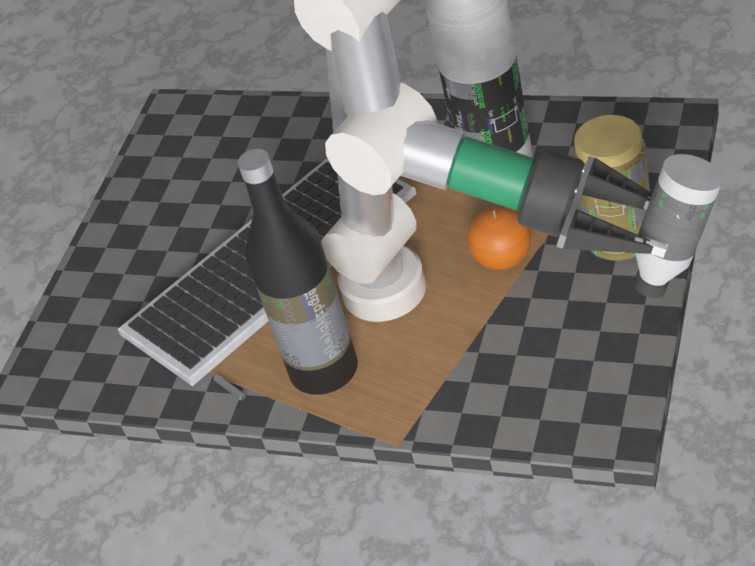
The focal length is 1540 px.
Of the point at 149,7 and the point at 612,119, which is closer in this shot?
the point at 612,119

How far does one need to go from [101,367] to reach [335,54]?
52.7 centimetres

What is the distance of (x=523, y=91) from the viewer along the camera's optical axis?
3048mm

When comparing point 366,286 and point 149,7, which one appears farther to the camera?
point 149,7

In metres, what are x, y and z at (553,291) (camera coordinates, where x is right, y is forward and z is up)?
(0.190, 1.666, -0.009)

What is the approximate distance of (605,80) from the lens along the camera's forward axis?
3.02 m

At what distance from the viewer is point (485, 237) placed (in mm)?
1663

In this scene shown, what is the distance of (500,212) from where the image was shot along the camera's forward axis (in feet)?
5.50

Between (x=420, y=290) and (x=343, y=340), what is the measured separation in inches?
5.08

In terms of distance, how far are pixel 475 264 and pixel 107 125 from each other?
1.69 metres

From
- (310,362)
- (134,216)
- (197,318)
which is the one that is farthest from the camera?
(134,216)

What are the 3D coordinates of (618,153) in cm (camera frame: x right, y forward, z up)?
(24.6, 157.1, 13.2)

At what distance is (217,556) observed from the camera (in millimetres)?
2412

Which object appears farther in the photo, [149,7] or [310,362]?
[149,7]

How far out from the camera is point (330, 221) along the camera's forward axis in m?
1.79

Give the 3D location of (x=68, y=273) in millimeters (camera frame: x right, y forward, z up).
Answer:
(-368, 1840, 12)

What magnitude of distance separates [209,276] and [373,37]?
0.49 metres

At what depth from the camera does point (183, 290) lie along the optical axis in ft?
5.76

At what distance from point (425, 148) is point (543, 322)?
0.35 meters

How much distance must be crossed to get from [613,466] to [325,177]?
1.797ft

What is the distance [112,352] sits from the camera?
173.3 cm

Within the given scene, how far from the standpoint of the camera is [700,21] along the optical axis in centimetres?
309.2

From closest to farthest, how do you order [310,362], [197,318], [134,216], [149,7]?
[310,362], [197,318], [134,216], [149,7]
